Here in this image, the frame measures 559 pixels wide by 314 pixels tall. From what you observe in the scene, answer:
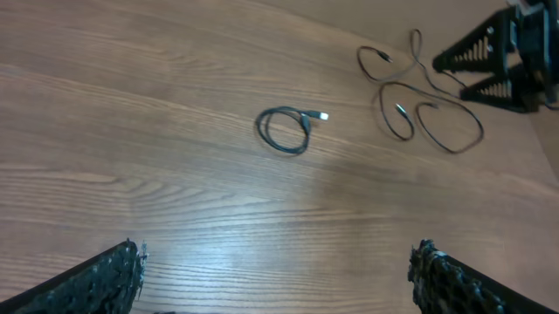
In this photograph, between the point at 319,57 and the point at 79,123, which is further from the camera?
the point at 319,57

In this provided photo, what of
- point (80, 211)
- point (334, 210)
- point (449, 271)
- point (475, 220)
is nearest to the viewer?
point (449, 271)

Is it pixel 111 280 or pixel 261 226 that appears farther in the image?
pixel 261 226

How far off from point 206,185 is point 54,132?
24.6 cm

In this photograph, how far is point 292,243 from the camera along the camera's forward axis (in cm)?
49.0

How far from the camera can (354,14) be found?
77.0cm

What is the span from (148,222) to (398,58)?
0.80 metres

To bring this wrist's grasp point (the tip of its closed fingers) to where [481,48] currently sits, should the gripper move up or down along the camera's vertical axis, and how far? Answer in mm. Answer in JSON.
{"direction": "up", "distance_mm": 153}

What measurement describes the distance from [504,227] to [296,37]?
699mm

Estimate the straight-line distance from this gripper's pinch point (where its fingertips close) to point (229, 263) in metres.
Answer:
0.38

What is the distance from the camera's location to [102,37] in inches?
21.16

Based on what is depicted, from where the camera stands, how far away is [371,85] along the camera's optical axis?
0.74m

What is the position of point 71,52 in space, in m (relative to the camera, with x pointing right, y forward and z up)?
(-0.374, 0.502, 0.188)

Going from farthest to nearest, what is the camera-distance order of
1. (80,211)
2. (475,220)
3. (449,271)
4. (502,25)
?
(475,220) → (80,211) → (502,25) → (449,271)

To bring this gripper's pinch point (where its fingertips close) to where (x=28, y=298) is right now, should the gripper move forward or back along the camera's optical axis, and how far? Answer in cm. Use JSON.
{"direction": "back", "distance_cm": 3.6}

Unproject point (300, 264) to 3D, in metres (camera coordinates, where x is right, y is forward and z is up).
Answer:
(0.033, 0.479, -0.181)

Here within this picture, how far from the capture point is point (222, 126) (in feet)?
1.78

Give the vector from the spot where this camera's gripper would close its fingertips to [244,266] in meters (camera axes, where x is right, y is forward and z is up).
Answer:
(-0.056, 0.352, -0.139)

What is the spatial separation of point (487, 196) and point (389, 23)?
53.1 centimetres

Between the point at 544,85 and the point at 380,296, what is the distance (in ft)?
1.31

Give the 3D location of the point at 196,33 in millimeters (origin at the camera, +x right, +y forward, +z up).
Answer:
(-185, 620, 272)

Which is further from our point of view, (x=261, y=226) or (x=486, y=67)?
(x=261, y=226)

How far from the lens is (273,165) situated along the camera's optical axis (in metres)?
0.54

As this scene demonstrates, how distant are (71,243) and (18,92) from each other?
262mm

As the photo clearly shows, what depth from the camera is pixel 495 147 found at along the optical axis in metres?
0.81

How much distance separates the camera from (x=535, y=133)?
92.5 centimetres

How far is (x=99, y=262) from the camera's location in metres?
0.08
